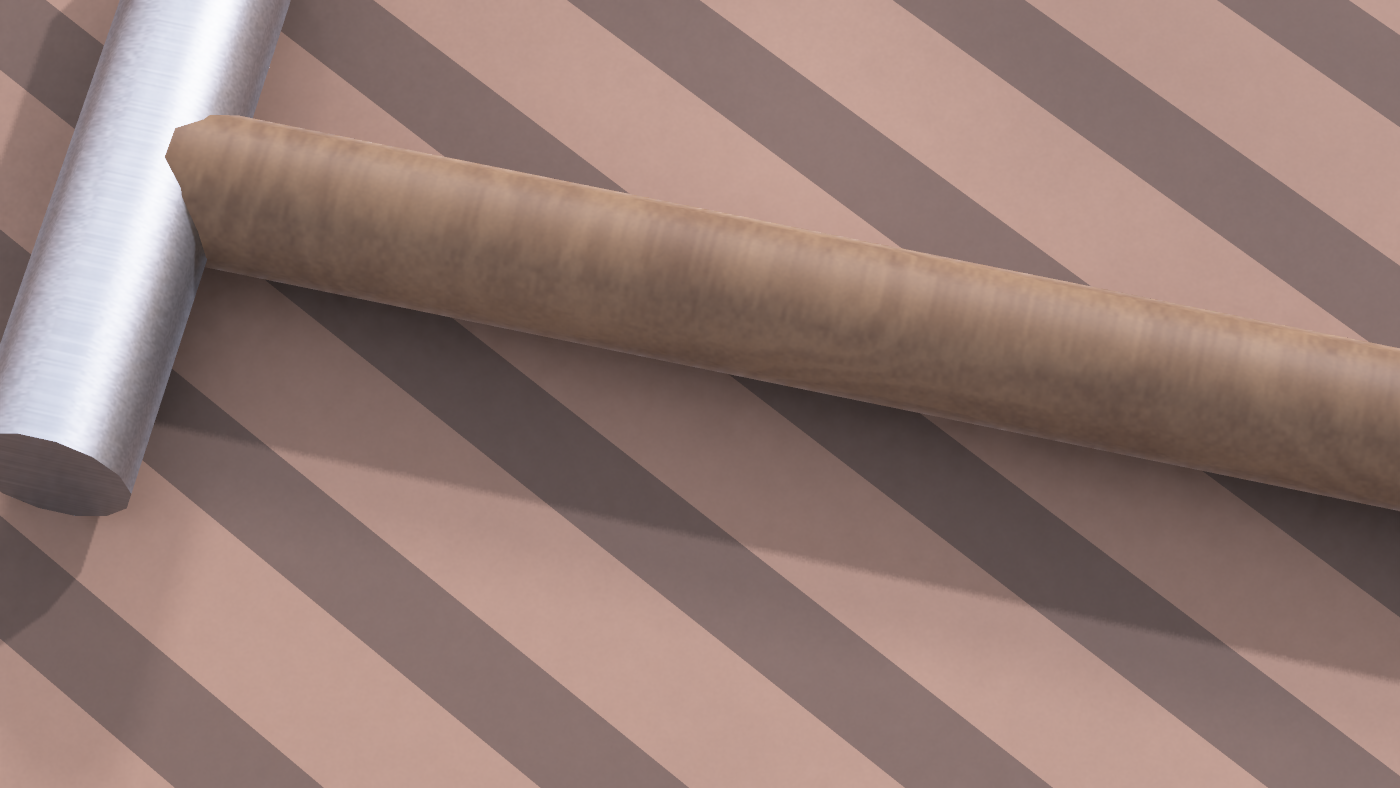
Question: Estimate the distance between the camera and point (474, 25). [mm]
Answer: 640

Question: Estimate the distance between the camera and point (200, 463). [mm]
Answer: 602

Question: Estimate the distance between the camera and point (1184, 419). [mm]
Answer: 585

Question: Estimate the distance between the camera and point (936, 270). [mm]
Answer: 592

Question: Estimate the distance between the camera and point (378, 158). [mm]
Answer: 600

Question: Estimate the distance between the camera and point (859, 293). [mm]
Answer: 589

Question: Range to point (277, 109), in mm?
Answer: 632

